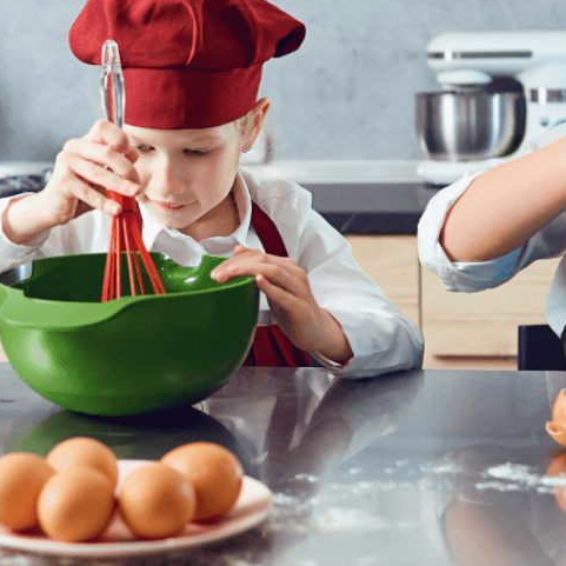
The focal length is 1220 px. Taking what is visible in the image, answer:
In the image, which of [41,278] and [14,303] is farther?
[41,278]

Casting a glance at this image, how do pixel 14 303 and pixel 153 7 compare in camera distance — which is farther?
pixel 153 7

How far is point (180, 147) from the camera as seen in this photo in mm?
1253

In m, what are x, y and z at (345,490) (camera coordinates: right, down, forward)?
(0.04, 0.13, 0.78)

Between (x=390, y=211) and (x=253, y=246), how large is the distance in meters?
0.98

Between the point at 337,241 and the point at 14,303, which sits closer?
the point at 14,303

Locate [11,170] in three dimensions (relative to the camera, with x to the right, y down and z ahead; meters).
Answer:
(-0.65, -0.27, 2.88)

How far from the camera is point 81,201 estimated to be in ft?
3.54

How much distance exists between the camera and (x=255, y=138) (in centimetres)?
149

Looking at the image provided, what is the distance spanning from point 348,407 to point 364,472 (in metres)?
0.18

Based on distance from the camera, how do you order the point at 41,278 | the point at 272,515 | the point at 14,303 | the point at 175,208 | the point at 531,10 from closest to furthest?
the point at 272,515
the point at 14,303
the point at 41,278
the point at 175,208
the point at 531,10

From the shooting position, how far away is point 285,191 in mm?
1464

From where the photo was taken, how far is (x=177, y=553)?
666 millimetres

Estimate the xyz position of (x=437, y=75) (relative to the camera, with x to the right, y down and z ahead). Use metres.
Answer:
(0.34, -0.46, 2.72)

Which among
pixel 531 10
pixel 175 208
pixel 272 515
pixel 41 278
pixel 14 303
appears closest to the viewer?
pixel 272 515

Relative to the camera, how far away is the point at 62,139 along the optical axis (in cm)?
294

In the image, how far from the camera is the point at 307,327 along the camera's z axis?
3.64 ft

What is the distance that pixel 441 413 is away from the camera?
0.98m

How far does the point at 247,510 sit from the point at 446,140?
1.99 m

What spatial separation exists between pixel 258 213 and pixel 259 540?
77cm

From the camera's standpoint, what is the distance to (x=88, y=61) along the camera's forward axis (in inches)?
49.5

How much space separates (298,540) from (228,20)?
67 cm

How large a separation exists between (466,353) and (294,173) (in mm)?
731
